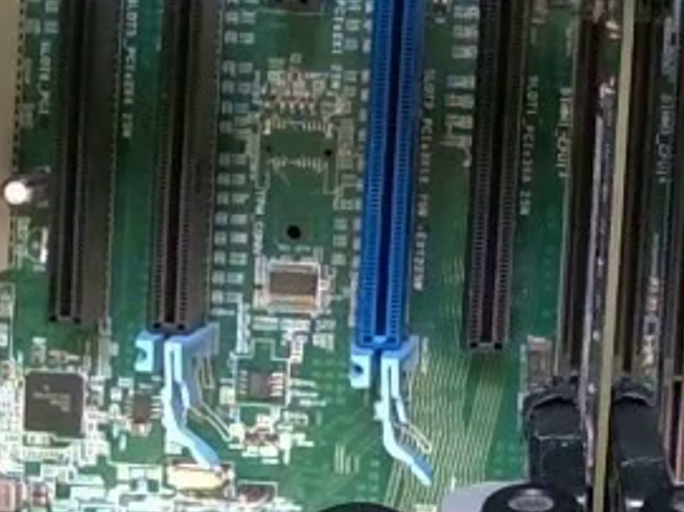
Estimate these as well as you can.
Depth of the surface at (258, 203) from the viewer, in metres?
0.205m.
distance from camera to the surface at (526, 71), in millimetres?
191mm.
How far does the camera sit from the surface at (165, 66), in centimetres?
19.7cm.
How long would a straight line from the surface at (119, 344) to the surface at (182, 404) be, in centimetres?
2.1cm.
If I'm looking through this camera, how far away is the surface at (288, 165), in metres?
0.203m.
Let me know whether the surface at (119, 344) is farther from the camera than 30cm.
No.
